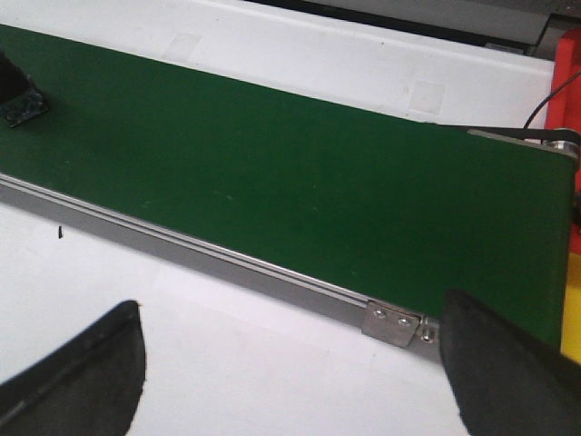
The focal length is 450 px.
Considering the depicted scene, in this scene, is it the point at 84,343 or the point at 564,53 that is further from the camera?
the point at 564,53

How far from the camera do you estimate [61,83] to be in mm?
394

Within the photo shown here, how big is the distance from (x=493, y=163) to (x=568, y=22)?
0.219m

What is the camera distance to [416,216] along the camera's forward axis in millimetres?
304

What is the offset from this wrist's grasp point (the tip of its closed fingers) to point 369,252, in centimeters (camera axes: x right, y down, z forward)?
(5.1, -0.2, 17.7)

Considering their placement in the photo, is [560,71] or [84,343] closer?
[84,343]

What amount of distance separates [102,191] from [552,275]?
30.9cm

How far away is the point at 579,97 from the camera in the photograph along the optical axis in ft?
1.423

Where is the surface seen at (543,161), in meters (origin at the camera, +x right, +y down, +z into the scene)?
(0.180, -0.033, 0.318)

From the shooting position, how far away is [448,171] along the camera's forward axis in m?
0.319

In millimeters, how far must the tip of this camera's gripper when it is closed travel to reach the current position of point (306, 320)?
234

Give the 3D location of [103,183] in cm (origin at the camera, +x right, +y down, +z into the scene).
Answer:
(-13.7, -1.8, 33.6)

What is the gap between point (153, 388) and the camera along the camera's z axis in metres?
0.327

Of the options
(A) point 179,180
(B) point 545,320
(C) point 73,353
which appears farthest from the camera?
(A) point 179,180

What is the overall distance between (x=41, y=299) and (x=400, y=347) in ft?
0.943

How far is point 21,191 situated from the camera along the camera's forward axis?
35.5 centimetres

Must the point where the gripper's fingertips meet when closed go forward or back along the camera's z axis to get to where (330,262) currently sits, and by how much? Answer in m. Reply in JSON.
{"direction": "forward", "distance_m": 0.175}

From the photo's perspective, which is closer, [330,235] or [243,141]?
[330,235]

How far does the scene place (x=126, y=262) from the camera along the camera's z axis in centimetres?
38.0

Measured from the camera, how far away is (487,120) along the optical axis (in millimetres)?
429

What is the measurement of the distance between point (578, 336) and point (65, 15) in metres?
0.630

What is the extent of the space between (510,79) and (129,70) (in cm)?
36.7

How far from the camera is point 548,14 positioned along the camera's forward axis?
0.425m

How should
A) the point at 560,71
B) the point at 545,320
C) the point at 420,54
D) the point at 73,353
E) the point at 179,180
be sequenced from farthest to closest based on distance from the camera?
the point at 420,54 → the point at 560,71 → the point at 179,180 → the point at 545,320 → the point at 73,353

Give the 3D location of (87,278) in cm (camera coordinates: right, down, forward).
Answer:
(-16.7, 5.9, 37.5)

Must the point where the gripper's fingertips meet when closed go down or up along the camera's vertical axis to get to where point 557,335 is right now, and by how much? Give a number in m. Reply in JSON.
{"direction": "down", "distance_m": 0.042}

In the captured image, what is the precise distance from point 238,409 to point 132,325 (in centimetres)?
24.0
